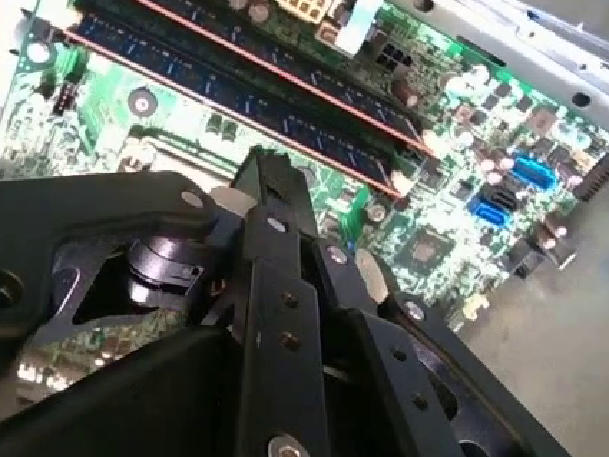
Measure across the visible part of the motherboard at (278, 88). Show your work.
Real size ≈ 24.2 cm
Endpoints: (36, 9), (593, 192)
Size in pixels = √((593 - 36)² + (192 - 9)²) = 586 px
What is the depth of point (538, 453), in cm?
8.8
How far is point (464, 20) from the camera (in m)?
0.23
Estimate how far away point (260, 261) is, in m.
0.10
